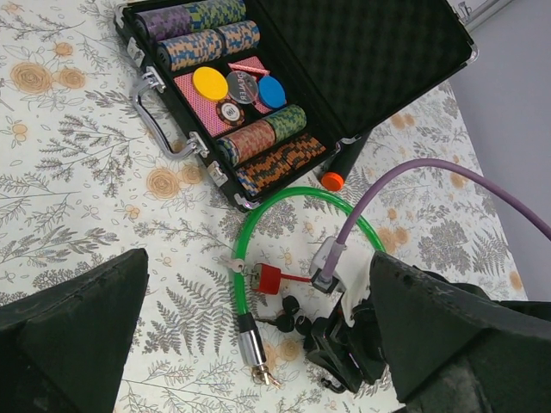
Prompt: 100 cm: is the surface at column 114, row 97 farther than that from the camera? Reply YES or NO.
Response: NO

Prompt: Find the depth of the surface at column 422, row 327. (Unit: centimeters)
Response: ~10.1 cm

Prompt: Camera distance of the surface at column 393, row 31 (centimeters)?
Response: ~51.1 cm

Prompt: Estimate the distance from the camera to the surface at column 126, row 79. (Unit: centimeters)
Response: ~45.7 cm

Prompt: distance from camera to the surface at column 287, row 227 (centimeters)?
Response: ~51.3 cm

